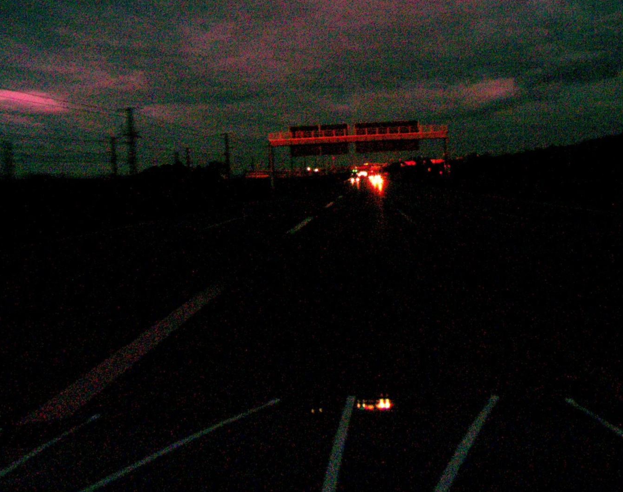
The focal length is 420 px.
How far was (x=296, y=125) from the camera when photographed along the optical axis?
5919cm

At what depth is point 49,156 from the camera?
56.5 meters

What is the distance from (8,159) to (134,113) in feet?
51.5

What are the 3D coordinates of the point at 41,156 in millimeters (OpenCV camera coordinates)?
(-33761, -11411, 56493)

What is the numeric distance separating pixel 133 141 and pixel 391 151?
1393 inches

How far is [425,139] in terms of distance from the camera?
5676cm

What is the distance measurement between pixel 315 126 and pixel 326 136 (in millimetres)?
2637

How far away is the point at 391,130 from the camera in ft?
189

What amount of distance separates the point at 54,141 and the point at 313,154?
30.4 meters

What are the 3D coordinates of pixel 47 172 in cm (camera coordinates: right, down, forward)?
(-1298, -371, 2229)

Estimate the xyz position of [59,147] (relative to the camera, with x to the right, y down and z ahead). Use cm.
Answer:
(-2878, -1151, 5132)

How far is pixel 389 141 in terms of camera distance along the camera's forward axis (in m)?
56.9

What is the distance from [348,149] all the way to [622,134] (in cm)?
5474

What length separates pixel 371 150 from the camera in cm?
5867

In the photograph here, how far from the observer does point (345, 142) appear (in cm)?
5887

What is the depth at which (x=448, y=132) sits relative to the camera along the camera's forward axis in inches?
2188

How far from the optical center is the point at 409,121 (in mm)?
57233
